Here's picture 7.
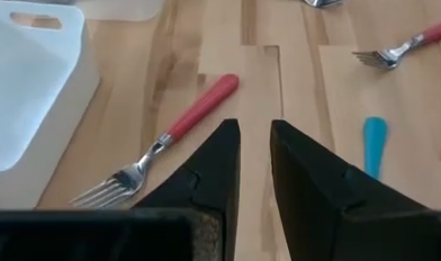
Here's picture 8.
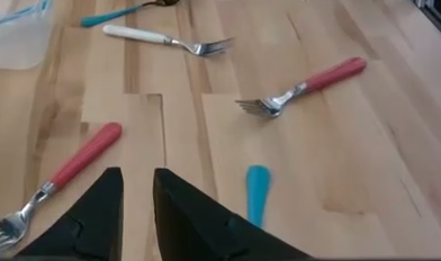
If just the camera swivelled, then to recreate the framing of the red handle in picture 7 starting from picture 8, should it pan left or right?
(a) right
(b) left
(b) left
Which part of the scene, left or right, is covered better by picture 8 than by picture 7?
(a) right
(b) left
(a) right
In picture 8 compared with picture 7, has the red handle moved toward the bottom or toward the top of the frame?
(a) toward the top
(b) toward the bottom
(b) toward the bottom
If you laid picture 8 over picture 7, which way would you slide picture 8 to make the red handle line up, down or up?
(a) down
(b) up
(b) up
